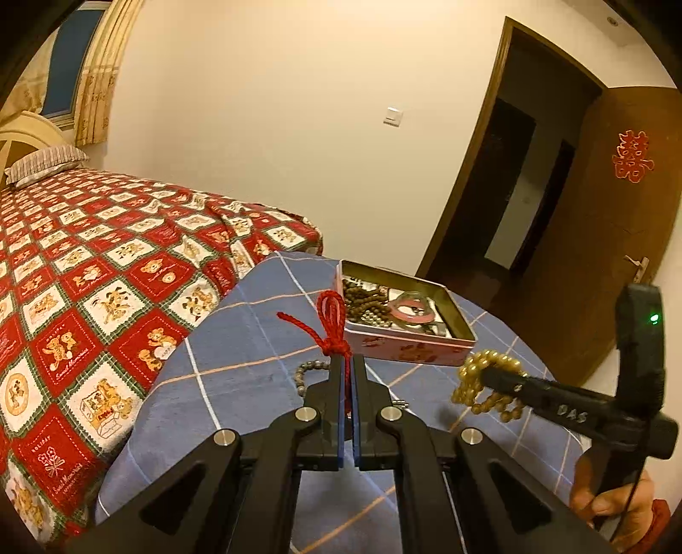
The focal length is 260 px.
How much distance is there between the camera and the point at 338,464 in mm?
65

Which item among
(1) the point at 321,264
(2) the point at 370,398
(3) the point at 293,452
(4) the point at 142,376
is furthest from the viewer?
(1) the point at 321,264

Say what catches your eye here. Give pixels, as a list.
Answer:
- red knotted cord (331, 328)

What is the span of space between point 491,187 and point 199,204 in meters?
3.071

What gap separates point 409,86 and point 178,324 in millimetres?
1513

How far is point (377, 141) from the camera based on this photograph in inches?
49.53

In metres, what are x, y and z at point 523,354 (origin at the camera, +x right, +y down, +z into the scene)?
(0.339, 0.115, 0.401)

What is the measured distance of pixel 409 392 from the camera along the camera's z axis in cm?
28.6

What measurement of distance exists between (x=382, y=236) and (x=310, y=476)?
57.42 inches

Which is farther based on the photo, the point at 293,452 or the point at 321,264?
the point at 321,264

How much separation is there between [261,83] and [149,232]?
55.74 inches

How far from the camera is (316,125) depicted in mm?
1268

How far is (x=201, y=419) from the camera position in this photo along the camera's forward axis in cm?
17.9

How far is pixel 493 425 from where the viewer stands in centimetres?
26.1

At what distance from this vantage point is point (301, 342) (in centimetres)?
30.6

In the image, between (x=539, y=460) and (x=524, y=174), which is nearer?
(x=539, y=460)

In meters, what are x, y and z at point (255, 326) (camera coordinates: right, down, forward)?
(-0.105, 0.039, 0.298)

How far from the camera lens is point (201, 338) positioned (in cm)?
25.2
